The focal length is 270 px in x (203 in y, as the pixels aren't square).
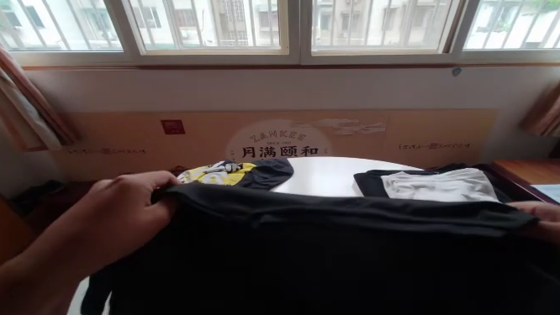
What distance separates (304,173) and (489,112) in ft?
3.51

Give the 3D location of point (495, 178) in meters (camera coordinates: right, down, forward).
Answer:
(1.017, 0.131, 1.190)

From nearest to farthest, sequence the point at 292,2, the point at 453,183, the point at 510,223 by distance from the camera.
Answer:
1. the point at 510,223
2. the point at 453,183
3. the point at 292,2

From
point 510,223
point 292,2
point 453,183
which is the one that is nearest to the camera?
point 510,223

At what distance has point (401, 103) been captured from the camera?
4.508 feet

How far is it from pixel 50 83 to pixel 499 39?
8.107ft

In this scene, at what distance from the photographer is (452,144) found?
1.49 meters

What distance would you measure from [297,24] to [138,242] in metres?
1.32

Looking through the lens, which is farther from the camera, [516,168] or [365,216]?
[516,168]

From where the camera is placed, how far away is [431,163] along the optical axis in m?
1.55

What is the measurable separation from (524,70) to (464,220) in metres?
1.63

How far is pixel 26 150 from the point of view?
1.41 meters

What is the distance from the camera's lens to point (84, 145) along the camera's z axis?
60.01 inches

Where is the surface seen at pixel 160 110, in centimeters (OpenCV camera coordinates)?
(-58.3, -30.4, 140.4)

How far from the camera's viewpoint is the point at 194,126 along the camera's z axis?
57.11 inches

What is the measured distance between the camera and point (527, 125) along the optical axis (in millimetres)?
1383

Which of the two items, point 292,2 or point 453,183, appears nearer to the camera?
point 453,183

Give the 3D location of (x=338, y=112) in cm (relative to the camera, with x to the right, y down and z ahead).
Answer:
(30.9, -30.9, 141.7)

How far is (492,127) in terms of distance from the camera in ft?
4.65

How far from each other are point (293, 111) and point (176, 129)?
0.62 metres

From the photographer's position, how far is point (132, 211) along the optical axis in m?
0.22

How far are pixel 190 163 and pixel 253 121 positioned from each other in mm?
537
